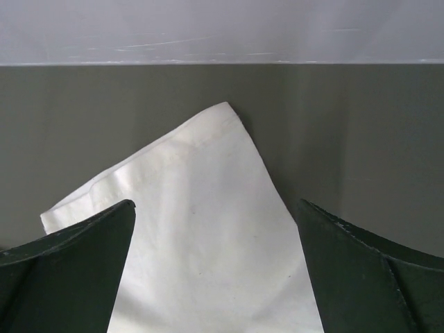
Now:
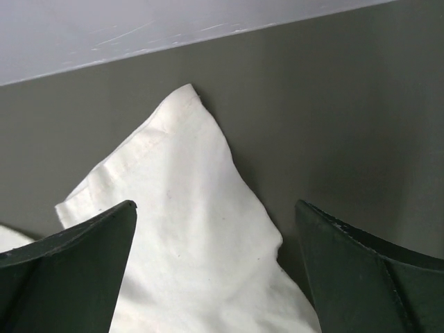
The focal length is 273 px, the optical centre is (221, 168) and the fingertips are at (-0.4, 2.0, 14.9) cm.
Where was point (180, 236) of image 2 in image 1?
[203, 253]
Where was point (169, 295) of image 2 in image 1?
[185, 314]
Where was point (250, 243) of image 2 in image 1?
[282, 261]
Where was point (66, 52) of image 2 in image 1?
[85, 46]
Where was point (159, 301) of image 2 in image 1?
[172, 322]
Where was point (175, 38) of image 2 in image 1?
[216, 56]
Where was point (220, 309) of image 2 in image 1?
[246, 328]
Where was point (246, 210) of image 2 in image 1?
[280, 229]
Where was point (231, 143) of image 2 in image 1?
[267, 164]
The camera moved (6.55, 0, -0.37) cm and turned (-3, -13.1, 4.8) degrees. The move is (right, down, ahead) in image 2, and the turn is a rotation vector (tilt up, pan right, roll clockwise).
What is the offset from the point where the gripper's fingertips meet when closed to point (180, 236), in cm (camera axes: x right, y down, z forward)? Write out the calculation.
In image 1: (203, 253)
Lens distortion: small
With the camera's turn undone = (203, 253) rotated by (3, 13.1, -4.8) degrees = (272, 237)
Parallax in x = 272 - 180 = 92 px
Pixels from centre = 272 - 221 = 51 px
Depth = (focal length * move right - pixels from centre * move ahead) / parallax = (273 * 6.55 - 51 * (-0.37)) / 92 = (1788.15 - (-18.87)) / 92 = 1807.02 / 92 = 19.6 cm
Right of the camera = (x - centre x) * depth / focal length = (180 - 221) * 19.6 / 273 = -2.9 cm
Down from the camera = (y - centre y) * depth / focal length = (236 - 168) * 19.6 / 273 = 4.9 cm
From the fingertips = (right, down, depth) - fingertips = (-2.9, 4.9, 19.6) - (-0.4, 2.0, 14.9) = (-2.5, 2.9, 4.7) cm
Would the fingertips close on that exact spot? no
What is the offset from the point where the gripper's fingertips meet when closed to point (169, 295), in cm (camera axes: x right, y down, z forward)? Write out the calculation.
In image 1: (185, 314)
Lens distortion: small
With the camera's turn undone = (185, 314) rotated by (3, 13.1, -4.8) degrees = (259, 296)
Parallax in x = 259 - 169 = 90 px
Pixels from centre = 259 - 221 = 38 px
Depth = (focal length * move right - pixels from centre * move ahead) / parallax = (273 * 6.55 - 38 * (-0.37)) / 90 = (1788.15 - (-14.06)) / 90 = 1802.21 / 90 = 20.0 cm
Right of the camera = (x - centre x) * depth / focal length = (169 - 221) * 20.0 / 273 = -3.8 cm
Down from the camera = (y - centre y) * depth / focal length = (295 - 168) * 20.0 / 273 = 9.3 cm
From the fingertips = (right, down, depth) - fingertips = (-3.8, 9.3, 20.0) - (-0.4, 2.0, 14.9) = (-3.4, 7.3, 5.1) cm
Would the fingertips close on that exact spot? no
